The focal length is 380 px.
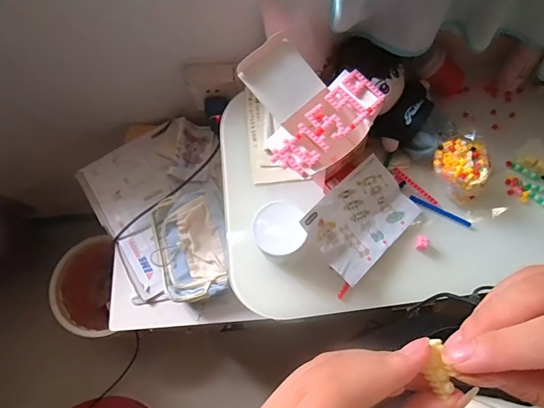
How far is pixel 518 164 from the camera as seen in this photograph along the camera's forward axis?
1.892 ft

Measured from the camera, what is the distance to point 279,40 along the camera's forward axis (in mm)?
556

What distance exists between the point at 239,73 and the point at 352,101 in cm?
15.9

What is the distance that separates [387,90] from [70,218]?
1.213 meters

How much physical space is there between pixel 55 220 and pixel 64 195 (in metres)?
0.140

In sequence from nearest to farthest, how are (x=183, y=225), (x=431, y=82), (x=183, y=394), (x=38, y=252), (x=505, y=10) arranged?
(x=505, y=10) → (x=431, y=82) → (x=183, y=225) → (x=183, y=394) → (x=38, y=252)

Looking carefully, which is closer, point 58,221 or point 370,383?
point 370,383

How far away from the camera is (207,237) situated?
754 millimetres

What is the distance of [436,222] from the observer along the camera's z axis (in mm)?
564

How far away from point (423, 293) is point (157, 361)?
3.231 feet

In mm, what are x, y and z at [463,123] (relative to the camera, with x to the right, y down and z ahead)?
(334, -141, 636)

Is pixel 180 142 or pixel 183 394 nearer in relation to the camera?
pixel 180 142

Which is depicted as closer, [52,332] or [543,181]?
[543,181]

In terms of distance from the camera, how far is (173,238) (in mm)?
768

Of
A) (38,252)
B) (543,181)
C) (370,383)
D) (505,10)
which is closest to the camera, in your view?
(370,383)

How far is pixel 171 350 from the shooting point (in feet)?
4.100

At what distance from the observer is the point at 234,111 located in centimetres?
66.9

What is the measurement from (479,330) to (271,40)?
50.0cm

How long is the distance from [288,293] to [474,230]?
305mm

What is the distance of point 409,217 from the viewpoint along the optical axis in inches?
22.22

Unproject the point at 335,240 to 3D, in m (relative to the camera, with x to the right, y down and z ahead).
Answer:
(0.092, 0.051, 0.532)

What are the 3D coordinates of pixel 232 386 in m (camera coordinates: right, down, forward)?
(-0.120, 0.581, 1.225)

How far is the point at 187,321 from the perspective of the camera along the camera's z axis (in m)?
0.736
